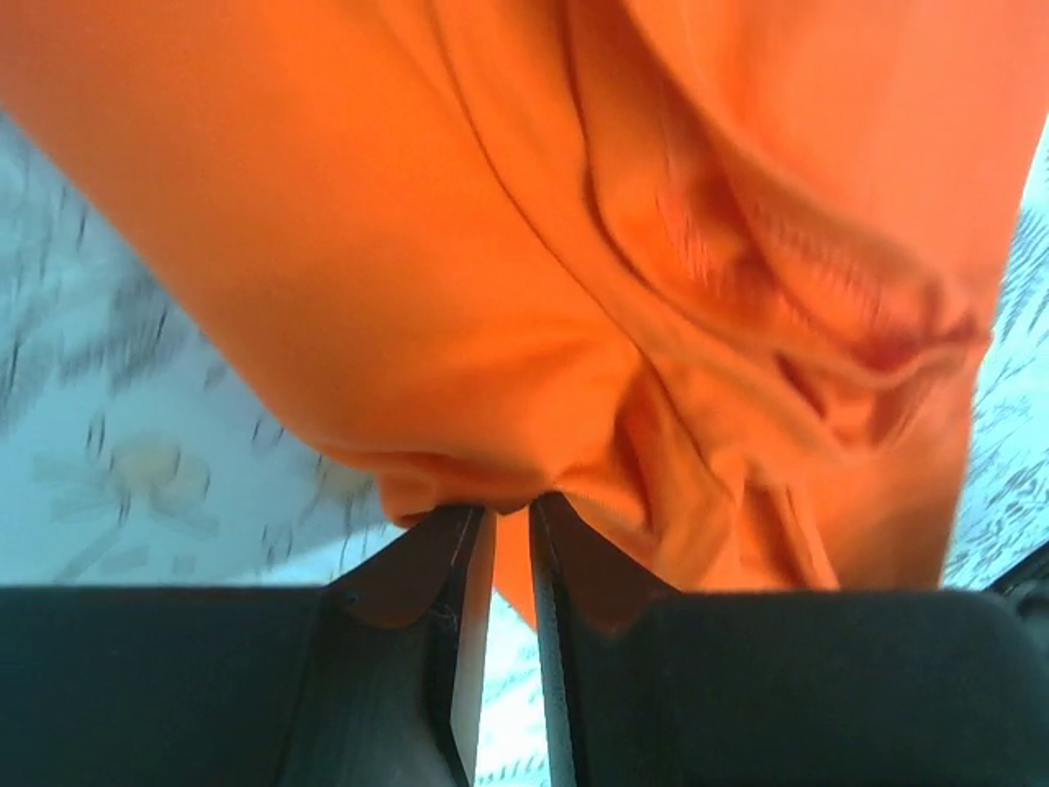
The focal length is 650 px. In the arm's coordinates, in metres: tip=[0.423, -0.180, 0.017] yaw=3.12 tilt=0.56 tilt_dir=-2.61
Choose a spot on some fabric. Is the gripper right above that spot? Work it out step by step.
Fabric: at (658, 261)
Going straight down, the gripper lands at: (505, 477)
Offset right in the picture ≈ 0.042 m
Offset up in the picture ≈ 0.044 m
Picture right, in the arm's axes = (cos(yaw), sin(yaw)) = (cos(3.12), sin(3.12)) = (-1.000, 0.022)
Picture up, in the arm's axes = (-sin(yaw), cos(yaw)) = (-0.022, -1.000)
Move = offset right × picture right + offset up × picture up = 0.042 × (-1.000, 0.022) + 0.044 × (-0.022, -1.000) = (-0.043, -0.043) m
Goal = tip + move = (0.423, -0.180) + (-0.043, -0.043) = (0.380, -0.223) m
Distance to move = √((-0.043)² + (-0.043)²) = 0.061 m
Lined up (within 0.02 m)? 0.061 ≥ 0.02, so no
